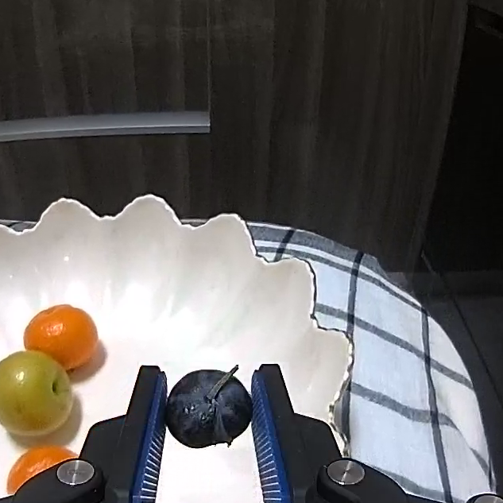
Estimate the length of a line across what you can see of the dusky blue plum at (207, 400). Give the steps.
True span ≈ 2.0 cm
Endpoints: (207, 369), (209, 446)
Apparent span = √((209 - 207)² + (446 - 369)²) = 77 px
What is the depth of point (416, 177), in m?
0.838
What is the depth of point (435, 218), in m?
0.828
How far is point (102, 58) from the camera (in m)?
0.723
